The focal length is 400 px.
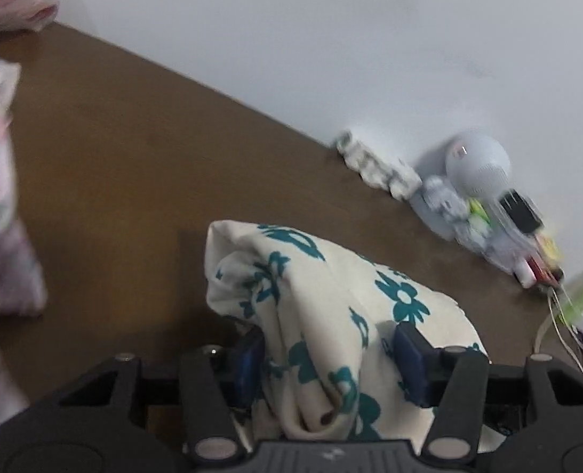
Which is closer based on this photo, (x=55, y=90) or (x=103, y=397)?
(x=103, y=397)

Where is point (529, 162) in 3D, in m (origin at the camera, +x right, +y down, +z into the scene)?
(0.349, -0.113, 0.507)

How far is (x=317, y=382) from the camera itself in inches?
5.06

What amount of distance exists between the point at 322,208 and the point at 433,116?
211 mm

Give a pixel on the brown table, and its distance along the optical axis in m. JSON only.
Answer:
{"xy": [131, 152], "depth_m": 0.243}

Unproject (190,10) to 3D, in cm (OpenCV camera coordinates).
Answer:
(-10.0, -21.0, 32.2)

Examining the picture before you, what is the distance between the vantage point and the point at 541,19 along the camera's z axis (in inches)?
13.63

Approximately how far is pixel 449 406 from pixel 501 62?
452 mm

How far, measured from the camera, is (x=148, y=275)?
0.636ft

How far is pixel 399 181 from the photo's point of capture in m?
0.46

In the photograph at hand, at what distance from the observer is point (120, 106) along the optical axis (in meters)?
0.27

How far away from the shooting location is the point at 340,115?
430 millimetres

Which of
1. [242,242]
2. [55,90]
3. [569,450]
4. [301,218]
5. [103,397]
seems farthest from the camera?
[301,218]

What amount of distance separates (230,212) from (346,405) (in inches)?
6.79

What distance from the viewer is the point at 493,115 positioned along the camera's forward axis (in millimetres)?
445

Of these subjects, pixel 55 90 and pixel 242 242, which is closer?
pixel 242 242

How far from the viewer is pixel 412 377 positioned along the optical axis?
0.12m

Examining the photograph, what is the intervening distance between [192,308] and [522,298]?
0.54 meters
